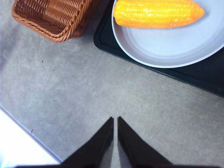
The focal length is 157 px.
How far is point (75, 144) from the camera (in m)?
0.301
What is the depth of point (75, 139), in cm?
30.3
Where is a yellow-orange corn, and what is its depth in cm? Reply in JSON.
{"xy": [158, 14], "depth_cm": 23.5}
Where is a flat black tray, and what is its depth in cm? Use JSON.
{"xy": [206, 75], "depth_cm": 23.1}
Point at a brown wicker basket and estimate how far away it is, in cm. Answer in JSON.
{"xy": [53, 18], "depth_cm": 36.9}
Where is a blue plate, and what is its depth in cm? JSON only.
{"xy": [168, 49], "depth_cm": 25.9}
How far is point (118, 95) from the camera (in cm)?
28.3
